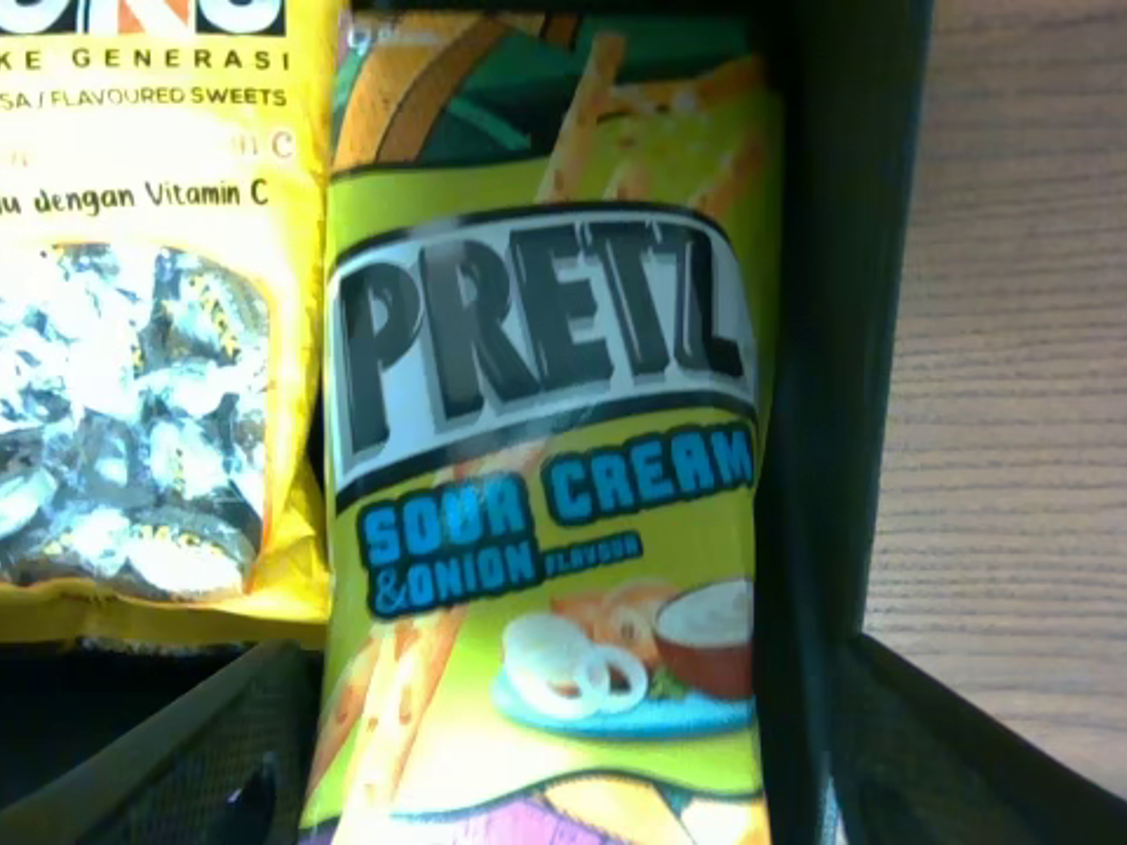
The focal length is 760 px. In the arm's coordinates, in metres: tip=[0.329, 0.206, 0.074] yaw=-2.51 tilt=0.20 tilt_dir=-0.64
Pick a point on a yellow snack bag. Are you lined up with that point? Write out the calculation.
Yellow snack bag: at (71, 144)
Going straight down, the gripper lands at: (564, 619)
Error right in the picture ~ -0.090 m
Error up in the picture ~ 0.072 m
Picture right, in the arm's axes = (cos(yaw), sin(yaw)) = (cos(-2.51), sin(-2.51)) = (-0.807, -0.590)
Picture up, in the arm's axes = (-sin(yaw), cos(yaw)) = (0.590, -0.807)
Move = error right * picture right + error up * picture up = -0.090 * (-0.807, -0.590) + 0.072 * (0.590, -0.807) = (0.115, -0.005) m
Goal = tip + move = (0.329, 0.206) + (0.115, -0.005) = (0.444, 0.201) m
Distance to move = sqrt(0.115**2 + (-0.005)**2) = 0.115 m
Lined up (within 0.02 m)? 0.115 >= 0.02, so no
